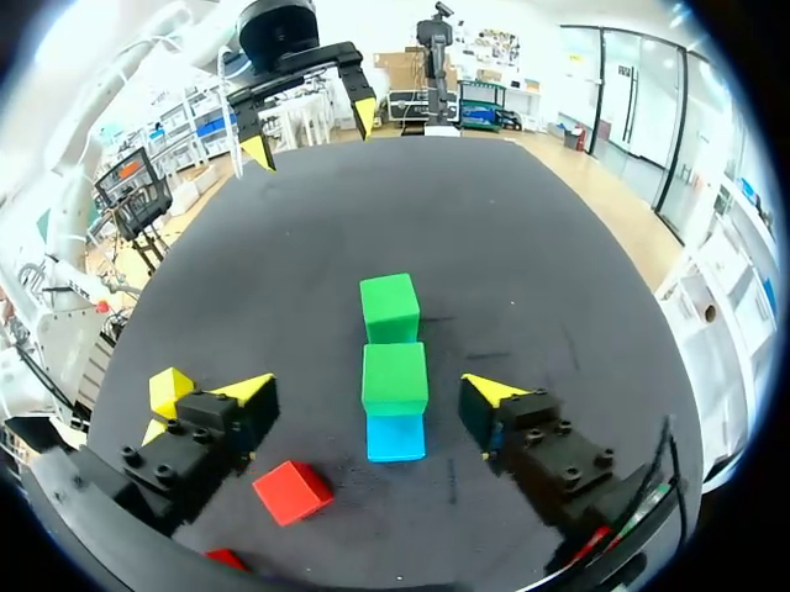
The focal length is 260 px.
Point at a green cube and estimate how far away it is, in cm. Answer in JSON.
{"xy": [393, 366], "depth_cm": 11.7}
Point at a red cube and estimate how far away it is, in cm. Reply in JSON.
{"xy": [291, 492], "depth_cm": 9.9}
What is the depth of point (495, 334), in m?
0.186
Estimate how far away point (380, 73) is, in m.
2.736
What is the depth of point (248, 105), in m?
0.179
